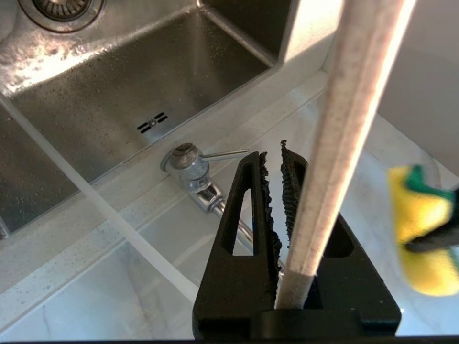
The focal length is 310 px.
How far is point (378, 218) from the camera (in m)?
0.593
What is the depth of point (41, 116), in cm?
46.9
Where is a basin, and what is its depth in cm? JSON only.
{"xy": [108, 82], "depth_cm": 51.8}
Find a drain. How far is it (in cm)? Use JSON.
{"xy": [61, 16], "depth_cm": 45.3}
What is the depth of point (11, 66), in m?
0.451
